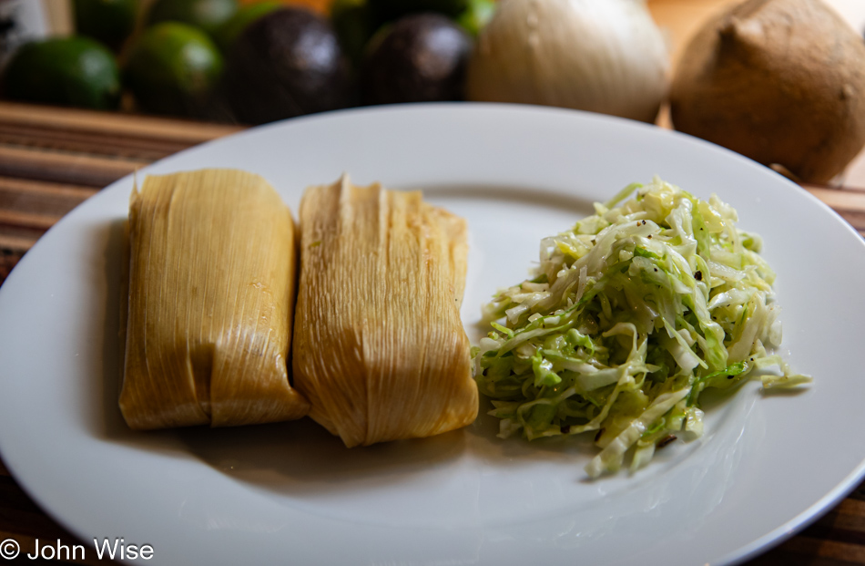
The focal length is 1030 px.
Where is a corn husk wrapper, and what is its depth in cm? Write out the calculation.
Pixel: (382, 314)
Endpoints: (364, 187), (397, 438)
Apparent span = √((397 − 364)² + (438 − 187)²) = 253 px
Real span ≈ 9.5 cm
Depth = focal length × real span / apparent span = 1030 × 9.5 / 253 = 38.7 cm
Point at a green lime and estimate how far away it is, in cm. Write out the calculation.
Pixel: (173, 69)
Endpoints: (132, 93), (214, 45)
Apparent span = √((214 − 132)² + (93 − 45)²) = 95 px
Real span ≈ 5.4 cm
Depth = focal length × real span / apparent span = 1030 × 5.4 / 95 = 58.5 cm
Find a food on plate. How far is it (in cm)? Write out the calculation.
Pixel: (633, 326)
Endpoints: (491, 411), (758, 250)
Apparent span = √((758 − 491)² + (411 − 250)²) = 312 px
Real span ≈ 11.7 cm
Depth = focal length × real span / apparent span = 1030 × 11.7 / 312 = 38.6 cm
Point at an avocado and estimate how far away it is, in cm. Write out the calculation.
Pixel: (286, 68)
Endpoints: (225, 86), (341, 52)
Apparent span = √((341 − 225)² + (86 − 52)²) = 121 px
Real span ≈ 6.6 cm
Depth = focal length × real span / apparent span = 1030 × 6.6 / 121 = 56.2 cm
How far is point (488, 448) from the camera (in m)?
0.38
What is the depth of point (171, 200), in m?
0.43
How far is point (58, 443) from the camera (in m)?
0.36
